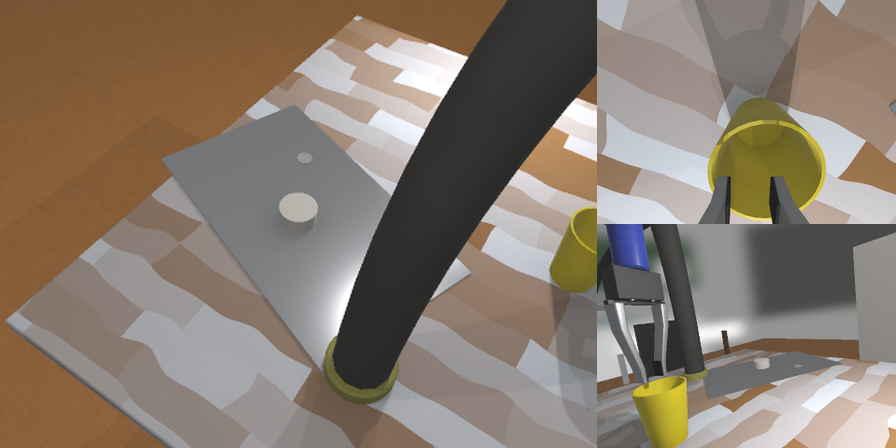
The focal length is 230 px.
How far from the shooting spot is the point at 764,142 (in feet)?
0.880

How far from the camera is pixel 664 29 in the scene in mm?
231

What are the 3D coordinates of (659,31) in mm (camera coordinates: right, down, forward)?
(-87, -80, 231)

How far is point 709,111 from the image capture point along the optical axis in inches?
10.23

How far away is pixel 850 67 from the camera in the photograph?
0.800 feet

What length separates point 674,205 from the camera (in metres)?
0.303

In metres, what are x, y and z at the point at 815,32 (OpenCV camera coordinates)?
(0.069, -0.080, 0.232)

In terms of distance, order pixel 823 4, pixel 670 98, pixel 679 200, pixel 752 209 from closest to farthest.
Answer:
pixel 752 209 → pixel 823 4 → pixel 670 98 → pixel 679 200

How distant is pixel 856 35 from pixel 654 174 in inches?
10.90

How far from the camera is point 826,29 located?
23.1 cm

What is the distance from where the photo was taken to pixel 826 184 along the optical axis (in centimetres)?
29.3

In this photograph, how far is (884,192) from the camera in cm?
29.8

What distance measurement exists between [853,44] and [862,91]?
0.175 feet

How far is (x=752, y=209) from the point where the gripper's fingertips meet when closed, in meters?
0.045

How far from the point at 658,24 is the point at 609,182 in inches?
8.06

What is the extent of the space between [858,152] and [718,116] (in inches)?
6.77

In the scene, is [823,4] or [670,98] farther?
[670,98]

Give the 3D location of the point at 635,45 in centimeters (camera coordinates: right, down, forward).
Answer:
(-11.3, -6.8, 23.6)

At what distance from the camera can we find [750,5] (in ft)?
0.733

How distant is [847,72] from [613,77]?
0.248 meters

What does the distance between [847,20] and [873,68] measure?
0.190 ft

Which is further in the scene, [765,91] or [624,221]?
[624,221]

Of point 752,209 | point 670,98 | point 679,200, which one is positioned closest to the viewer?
point 752,209

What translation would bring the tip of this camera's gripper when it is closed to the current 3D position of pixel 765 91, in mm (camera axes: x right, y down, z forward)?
(18, -74, 98)

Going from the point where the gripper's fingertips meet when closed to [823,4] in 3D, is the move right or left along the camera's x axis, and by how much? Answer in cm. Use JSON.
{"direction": "right", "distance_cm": 7.2}

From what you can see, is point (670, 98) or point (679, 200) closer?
point (670, 98)

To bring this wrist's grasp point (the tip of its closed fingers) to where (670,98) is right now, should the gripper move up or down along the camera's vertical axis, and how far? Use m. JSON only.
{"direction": "up", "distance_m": 0.067}
